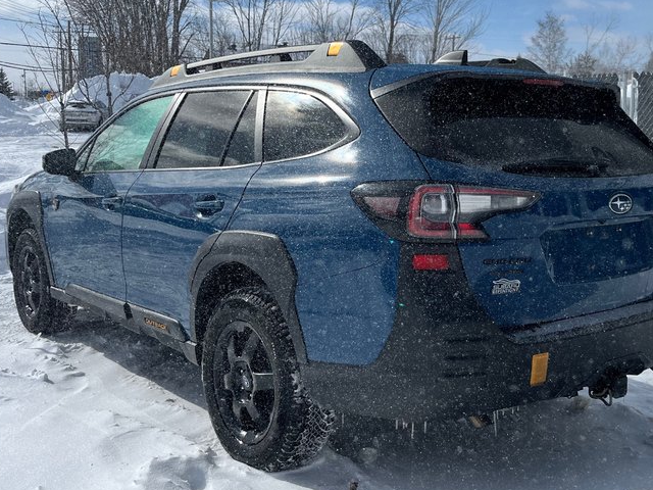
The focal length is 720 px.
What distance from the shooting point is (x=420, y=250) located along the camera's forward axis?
2341mm

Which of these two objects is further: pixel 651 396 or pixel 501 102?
pixel 651 396

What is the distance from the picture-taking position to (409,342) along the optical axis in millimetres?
2391

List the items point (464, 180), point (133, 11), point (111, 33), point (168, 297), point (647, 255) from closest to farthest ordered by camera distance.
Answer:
1. point (464, 180)
2. point (647, 255)
3. point (168, 297)
4. point (111, 33)
5. point (133, 11)

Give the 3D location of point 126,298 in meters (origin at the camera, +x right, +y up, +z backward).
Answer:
(-1.08, -0.28, -3.98)

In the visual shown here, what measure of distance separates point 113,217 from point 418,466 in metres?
2.10

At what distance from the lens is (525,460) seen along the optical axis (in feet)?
10.4

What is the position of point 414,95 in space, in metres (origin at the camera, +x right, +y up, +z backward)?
(0.33, 0.55, -2.61)

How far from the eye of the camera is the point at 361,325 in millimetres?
2492

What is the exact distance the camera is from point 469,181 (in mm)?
2381

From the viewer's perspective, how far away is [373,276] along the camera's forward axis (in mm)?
2426

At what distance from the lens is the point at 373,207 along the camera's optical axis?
2.43 m

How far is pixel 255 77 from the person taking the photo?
340 cm

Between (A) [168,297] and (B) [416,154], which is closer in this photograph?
(B) [416,154]

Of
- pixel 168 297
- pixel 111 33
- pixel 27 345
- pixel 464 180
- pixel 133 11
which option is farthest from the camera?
pixel 133 11

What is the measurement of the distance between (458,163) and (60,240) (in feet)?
10.3

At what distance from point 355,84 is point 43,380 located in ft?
8.65

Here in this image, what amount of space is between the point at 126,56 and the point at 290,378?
42.2 ft

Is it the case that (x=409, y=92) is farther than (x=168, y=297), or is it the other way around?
(x=168, y=297)

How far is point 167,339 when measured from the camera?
364 cm

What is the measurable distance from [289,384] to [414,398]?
60cm

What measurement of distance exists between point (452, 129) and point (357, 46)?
2.21 ft

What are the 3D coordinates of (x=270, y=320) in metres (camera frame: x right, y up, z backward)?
(-0.21, -0.29, -2.85)
